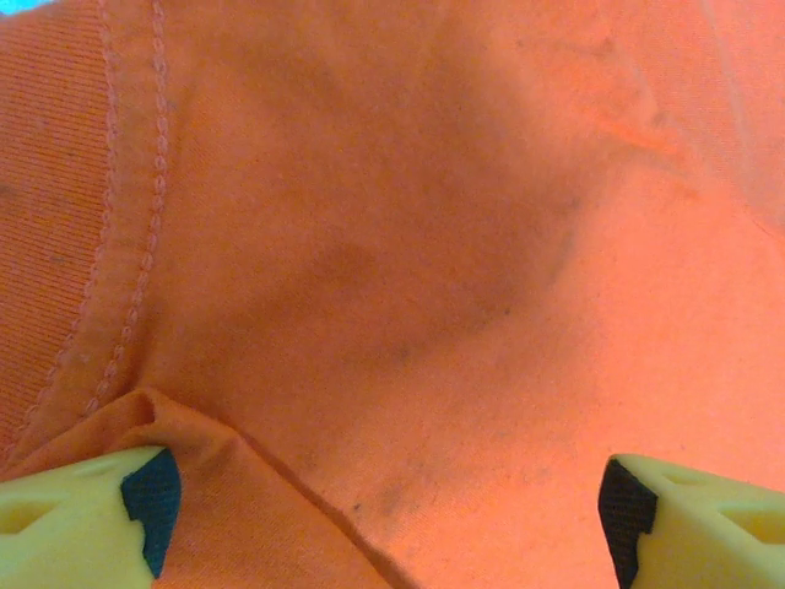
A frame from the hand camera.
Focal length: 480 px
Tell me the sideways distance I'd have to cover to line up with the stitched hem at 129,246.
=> Left by 2.0 inches.
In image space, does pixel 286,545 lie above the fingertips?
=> No.
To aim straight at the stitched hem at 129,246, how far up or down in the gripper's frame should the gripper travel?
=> Up by 1.6 inches.
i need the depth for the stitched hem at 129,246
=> Roughly 3.7 inches.
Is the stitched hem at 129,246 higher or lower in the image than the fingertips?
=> Higher.
